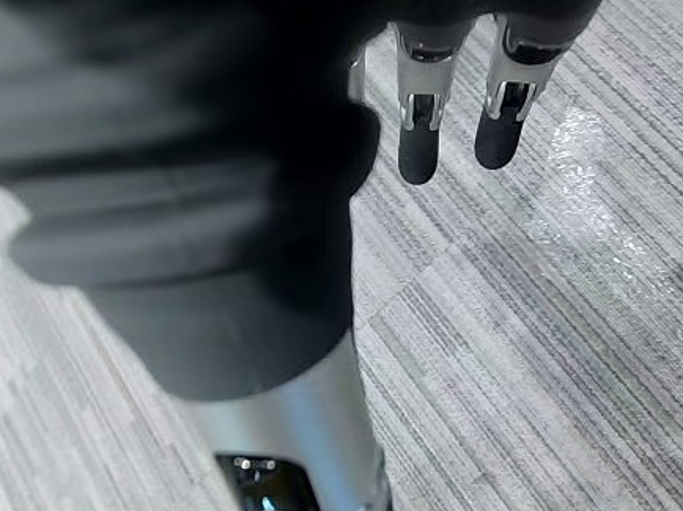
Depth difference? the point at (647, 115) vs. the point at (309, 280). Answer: approx. 45.9 cm
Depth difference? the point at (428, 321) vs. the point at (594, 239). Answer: approx. 9.4 cm
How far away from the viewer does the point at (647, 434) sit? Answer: approx. 51.1 cm
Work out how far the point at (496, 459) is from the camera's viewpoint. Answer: approx. 58.6 cm
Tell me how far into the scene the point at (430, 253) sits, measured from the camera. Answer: approx. 63.5 cm
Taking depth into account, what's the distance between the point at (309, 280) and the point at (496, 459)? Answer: approx. 61.4 cm
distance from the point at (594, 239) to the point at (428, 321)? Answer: approx. 22.8 cm
